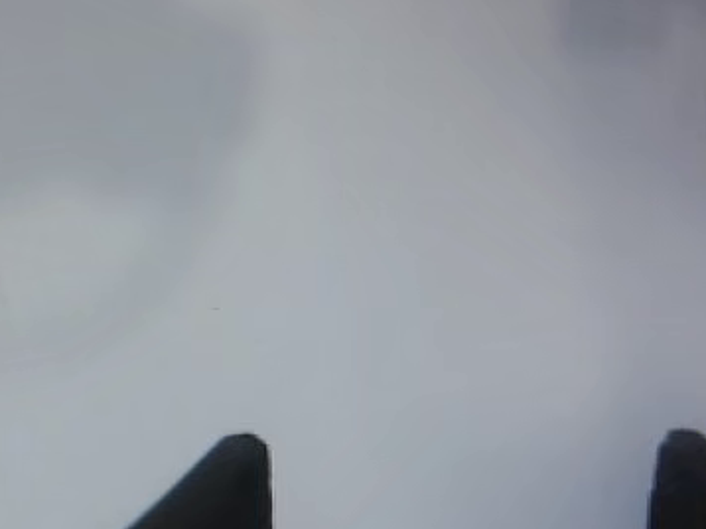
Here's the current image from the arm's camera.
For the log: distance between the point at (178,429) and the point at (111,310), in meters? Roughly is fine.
Somewhere around 0.04 m.
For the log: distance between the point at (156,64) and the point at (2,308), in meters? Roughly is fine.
Somewhere around 0.08 m.
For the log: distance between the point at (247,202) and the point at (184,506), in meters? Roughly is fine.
Somewhere around 0.18 m.
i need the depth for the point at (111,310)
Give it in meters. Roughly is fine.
It's roughly 0.28 m from the lens.
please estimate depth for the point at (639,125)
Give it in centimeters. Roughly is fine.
Its depth is about 28 cm.
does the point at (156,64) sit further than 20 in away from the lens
nope
